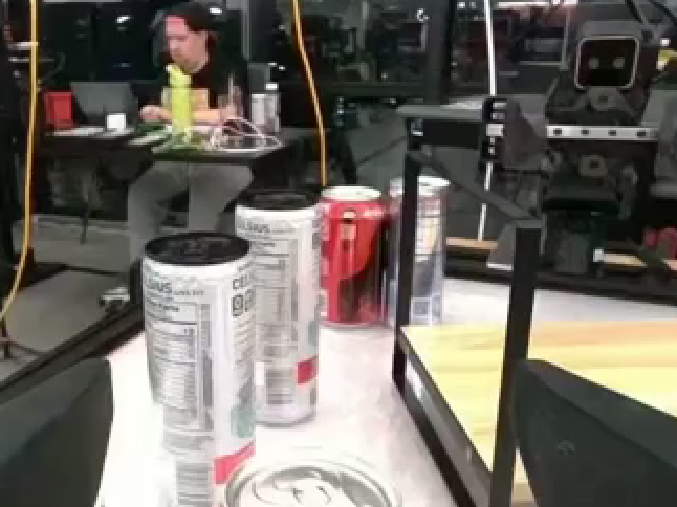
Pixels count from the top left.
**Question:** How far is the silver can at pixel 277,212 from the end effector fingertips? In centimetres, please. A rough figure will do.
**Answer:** 33 centimetres

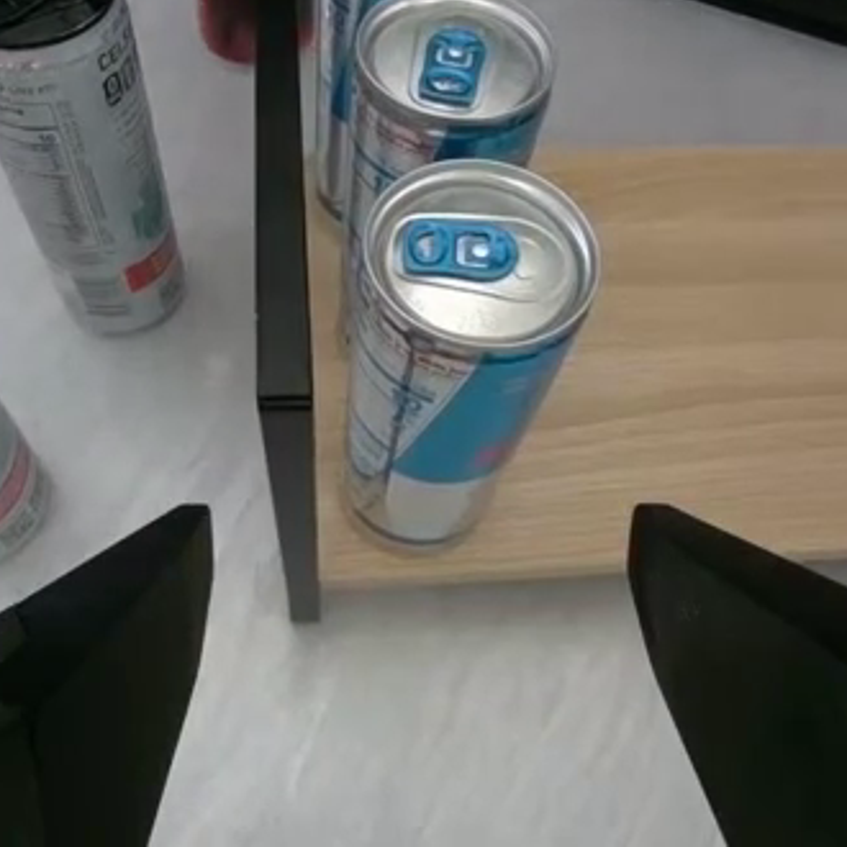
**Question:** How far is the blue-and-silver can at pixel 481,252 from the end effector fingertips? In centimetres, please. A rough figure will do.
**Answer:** 9 centimetres

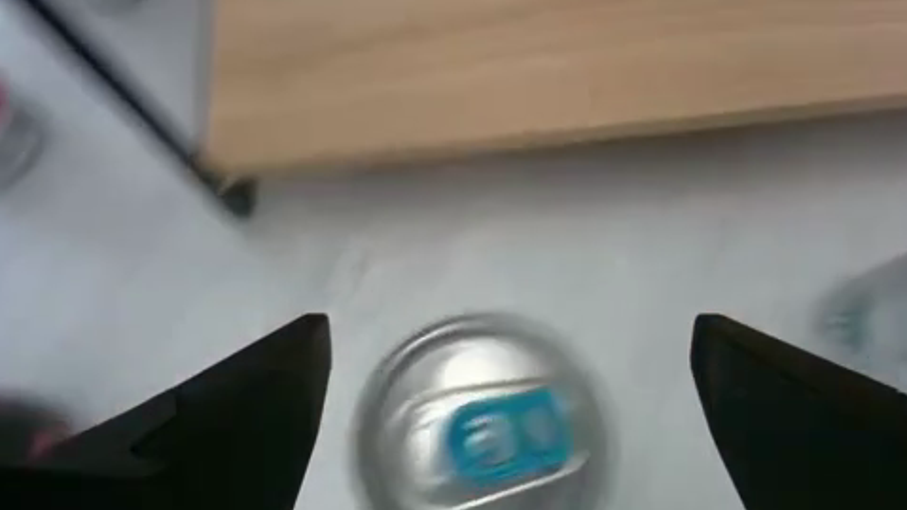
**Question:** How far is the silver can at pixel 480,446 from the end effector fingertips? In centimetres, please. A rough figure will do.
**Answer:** 16 centimetres

